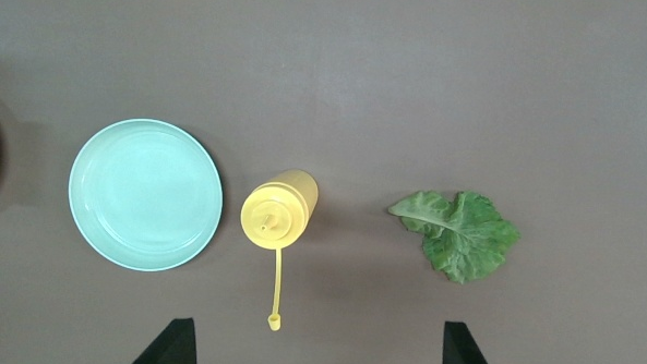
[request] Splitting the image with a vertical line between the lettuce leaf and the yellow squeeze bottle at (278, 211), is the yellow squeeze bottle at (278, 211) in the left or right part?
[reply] Left
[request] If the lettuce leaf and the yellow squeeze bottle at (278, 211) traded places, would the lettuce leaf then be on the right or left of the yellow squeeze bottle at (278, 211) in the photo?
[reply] Left
